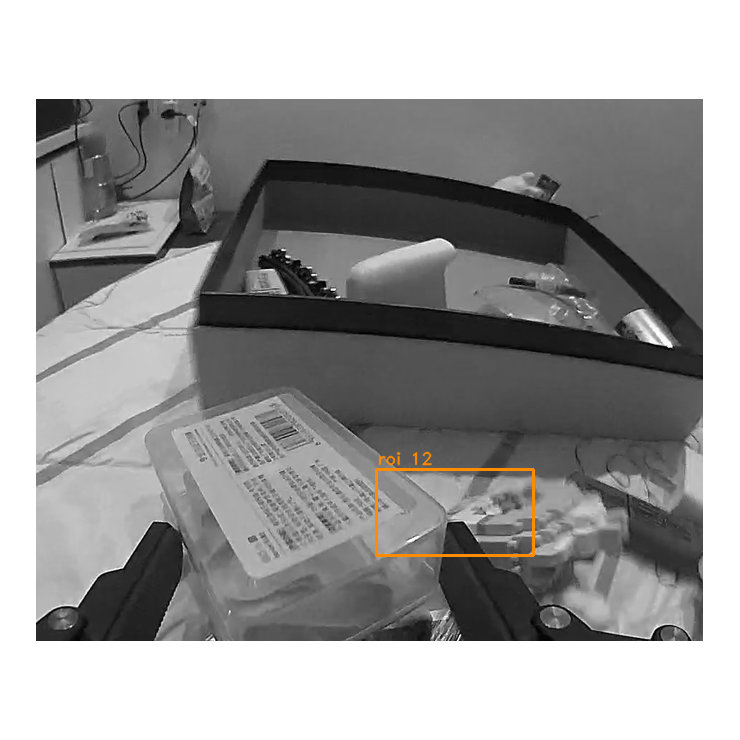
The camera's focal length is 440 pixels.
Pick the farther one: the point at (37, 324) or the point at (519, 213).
point at (37, 324)
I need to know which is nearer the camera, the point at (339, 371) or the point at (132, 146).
point at (339, 371)
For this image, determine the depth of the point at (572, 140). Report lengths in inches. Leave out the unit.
47.0
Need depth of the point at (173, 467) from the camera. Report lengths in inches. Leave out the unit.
4.3
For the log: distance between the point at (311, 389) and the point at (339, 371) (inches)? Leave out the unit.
0.6
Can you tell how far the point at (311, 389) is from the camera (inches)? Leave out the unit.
7.0
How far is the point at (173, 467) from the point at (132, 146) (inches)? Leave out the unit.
51.8
